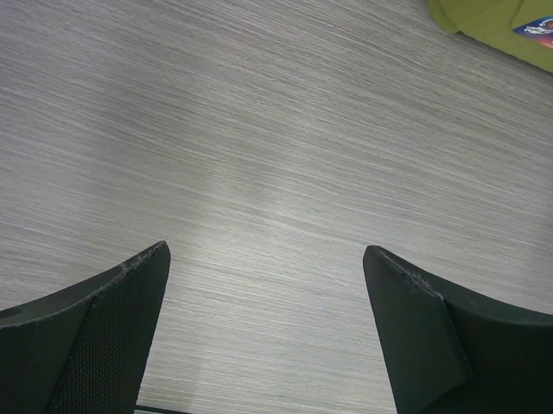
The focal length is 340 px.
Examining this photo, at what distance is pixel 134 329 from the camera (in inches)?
4.23

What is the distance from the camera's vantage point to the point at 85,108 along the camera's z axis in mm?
302

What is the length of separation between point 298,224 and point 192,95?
0.16 metres

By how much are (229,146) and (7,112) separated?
193 millimetres

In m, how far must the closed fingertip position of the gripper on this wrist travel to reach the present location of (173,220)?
0.20

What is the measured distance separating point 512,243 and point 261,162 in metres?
0.31

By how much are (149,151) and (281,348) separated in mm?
246

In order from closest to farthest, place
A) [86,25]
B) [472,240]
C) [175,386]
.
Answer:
[86,25] < [175,386] < [472,240]

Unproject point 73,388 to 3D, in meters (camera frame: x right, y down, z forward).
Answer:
(-0.046, 0.040, 0.075)

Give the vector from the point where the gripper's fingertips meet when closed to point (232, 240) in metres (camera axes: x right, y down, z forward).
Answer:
(-0.041, 0.013, 0.193)

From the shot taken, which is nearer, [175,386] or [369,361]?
[175,386]

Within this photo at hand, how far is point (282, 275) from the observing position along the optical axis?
1.170ft

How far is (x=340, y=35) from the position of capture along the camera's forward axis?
332mm

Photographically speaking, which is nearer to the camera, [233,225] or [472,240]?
[233,225]

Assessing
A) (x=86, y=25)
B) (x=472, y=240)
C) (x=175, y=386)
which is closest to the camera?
(x=86, y=25)

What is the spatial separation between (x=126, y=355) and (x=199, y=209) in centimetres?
23.7

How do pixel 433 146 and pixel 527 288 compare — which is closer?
pixel 433 146

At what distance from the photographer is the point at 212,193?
332 mm

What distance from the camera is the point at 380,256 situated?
0.416 ft

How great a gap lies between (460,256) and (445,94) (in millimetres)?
183

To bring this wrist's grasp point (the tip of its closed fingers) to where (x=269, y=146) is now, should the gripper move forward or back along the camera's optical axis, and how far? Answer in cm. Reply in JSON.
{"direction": "forward", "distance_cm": 18.6}

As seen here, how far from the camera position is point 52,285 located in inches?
12.52

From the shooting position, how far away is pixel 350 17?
33.1cm

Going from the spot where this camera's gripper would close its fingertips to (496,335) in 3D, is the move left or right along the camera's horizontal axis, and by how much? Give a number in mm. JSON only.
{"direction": "right", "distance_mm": 44}

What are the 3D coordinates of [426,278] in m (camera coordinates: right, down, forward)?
(0.045, 0.021, 0.101)

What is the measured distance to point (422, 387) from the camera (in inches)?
3.66

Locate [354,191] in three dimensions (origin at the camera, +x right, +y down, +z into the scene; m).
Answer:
(0.081, -0.018, 0.357)
